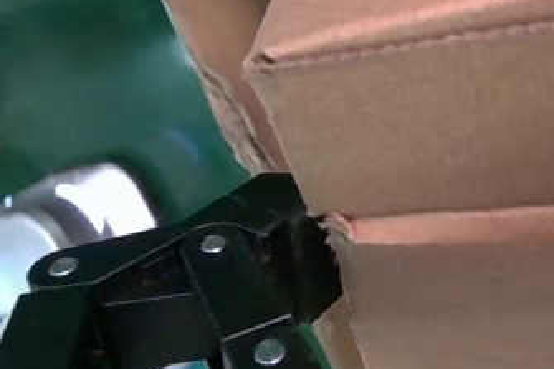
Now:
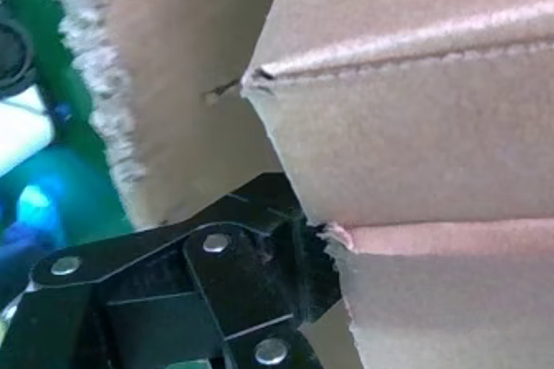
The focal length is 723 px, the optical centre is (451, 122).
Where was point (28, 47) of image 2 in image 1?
hidden
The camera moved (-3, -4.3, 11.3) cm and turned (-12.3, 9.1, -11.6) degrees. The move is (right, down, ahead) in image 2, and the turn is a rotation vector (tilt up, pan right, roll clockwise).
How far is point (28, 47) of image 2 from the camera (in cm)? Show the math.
In image 1: hidden, so can't triangulate
Estimated depth ≈ 173.5 cm
